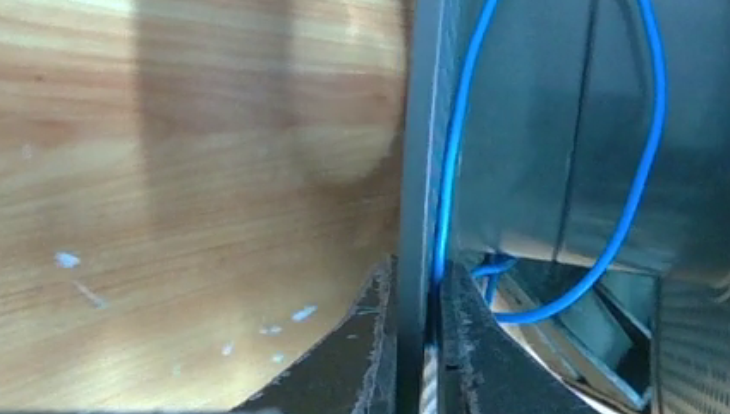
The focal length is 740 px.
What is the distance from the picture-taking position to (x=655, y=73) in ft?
0.52

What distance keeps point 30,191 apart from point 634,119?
0.401 feet

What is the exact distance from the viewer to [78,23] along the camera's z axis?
0.432ft

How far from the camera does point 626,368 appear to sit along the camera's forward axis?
26.4cm

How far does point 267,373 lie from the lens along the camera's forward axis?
0.594ft

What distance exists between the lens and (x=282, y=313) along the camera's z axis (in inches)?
7.23

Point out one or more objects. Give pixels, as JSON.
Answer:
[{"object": "blue cable", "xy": [660, 102]}]

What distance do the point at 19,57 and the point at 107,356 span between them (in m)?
0.06

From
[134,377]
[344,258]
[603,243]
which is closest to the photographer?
[134,377]

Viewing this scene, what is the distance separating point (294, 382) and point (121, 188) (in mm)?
68

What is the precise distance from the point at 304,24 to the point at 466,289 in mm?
86

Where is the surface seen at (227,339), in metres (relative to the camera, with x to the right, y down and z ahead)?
(-0.030, 0.029, 0.169)

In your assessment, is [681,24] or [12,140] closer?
[12,140]

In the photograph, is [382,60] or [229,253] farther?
[382,60]

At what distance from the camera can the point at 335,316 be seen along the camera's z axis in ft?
0.66

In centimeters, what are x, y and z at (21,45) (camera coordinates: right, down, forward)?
(-5.5, -2.6, 12.4)

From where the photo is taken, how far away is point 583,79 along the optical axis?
16.2 centimetres

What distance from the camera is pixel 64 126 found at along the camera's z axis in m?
0.13
